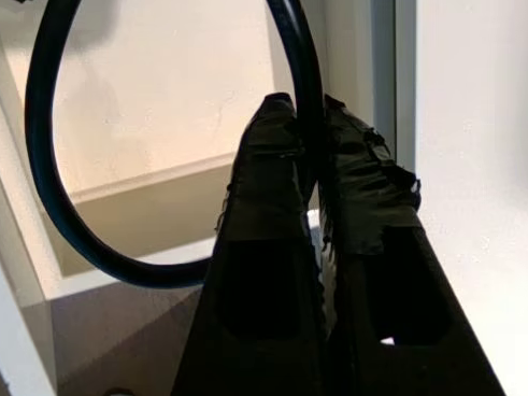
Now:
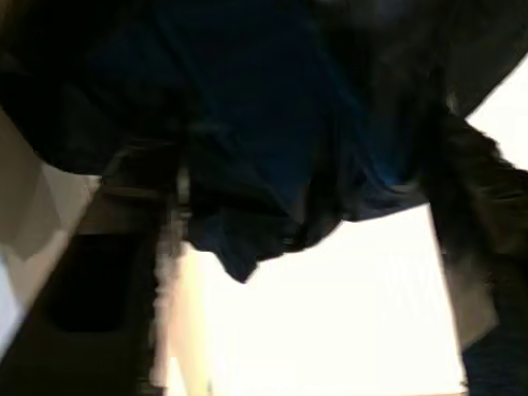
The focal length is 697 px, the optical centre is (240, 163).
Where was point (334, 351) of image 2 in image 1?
[132, 138]
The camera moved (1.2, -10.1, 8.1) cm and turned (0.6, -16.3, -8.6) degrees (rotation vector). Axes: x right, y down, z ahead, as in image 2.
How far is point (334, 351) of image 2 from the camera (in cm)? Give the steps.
In image 1: (132, 138)
Lens distortion: small
Without the rotation = (132, 138) rotated by (-0.6, 16.3, 8.6) degrees = (335, 144)
Parallax in y = 144 − 351 = -207 px
Pixels from centre = 144 − 163 = -19 px
Depth = (focal length × move down − pixels from centre × move ahead) ÷ parallax = (697 × (-10.1) − (-19) × 8.1) ÷ (-207) = (-7039.7 − (-153.9)) ÷ (-207) = -6885.8 ÷ (-207) = 33.3 cm
